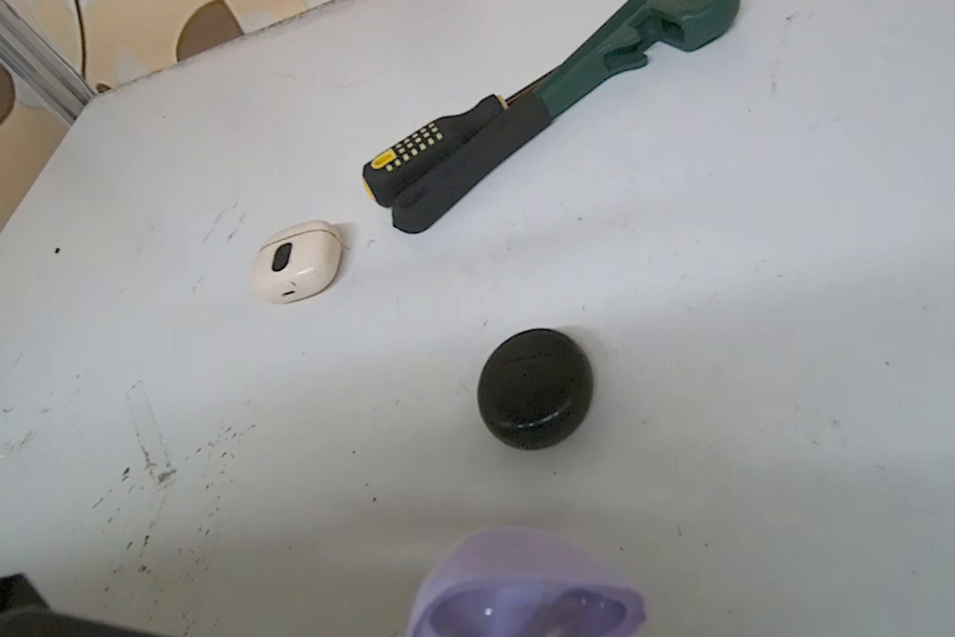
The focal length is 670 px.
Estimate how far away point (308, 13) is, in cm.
62.5
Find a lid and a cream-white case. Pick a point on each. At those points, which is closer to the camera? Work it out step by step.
Lid: pixel (526, 598), depth ≈ 10.7 cm
Cream-white case: pixel (294, 262), depth ≈ 37.3 cm
Comparison: 10.7 < 37.3
Closer to the camera: lid
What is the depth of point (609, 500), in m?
0.249
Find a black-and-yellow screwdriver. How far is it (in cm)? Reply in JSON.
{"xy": [432, 146], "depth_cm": 38.1}
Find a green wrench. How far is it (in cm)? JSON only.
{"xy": [608, 64], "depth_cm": 38.3}
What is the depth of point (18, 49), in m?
0.709
